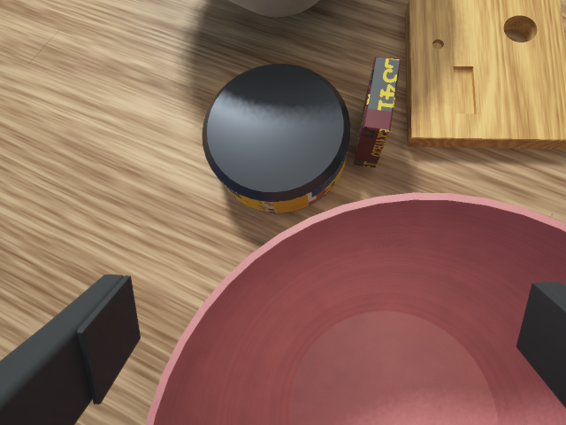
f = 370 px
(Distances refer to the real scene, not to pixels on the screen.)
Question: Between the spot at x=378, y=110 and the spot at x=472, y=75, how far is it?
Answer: Roughly 0.089m

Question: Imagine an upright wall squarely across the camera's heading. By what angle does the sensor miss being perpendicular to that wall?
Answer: Roughly 15°

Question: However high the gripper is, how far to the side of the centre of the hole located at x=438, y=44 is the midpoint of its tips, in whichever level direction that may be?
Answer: Roughly 0.178m

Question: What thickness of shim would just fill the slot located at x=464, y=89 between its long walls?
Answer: Roughly 0.012m

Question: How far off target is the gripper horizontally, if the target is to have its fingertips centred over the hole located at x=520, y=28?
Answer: Roughly 0.211m

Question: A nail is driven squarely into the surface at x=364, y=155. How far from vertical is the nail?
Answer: Roughly 90°

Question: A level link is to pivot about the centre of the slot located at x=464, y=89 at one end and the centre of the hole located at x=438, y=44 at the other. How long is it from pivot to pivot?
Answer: Roughly 0.035m

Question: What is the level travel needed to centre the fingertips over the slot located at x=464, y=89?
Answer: Roughly 0.156m

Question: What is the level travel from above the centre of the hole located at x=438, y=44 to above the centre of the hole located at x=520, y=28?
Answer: Roughly 0.051m

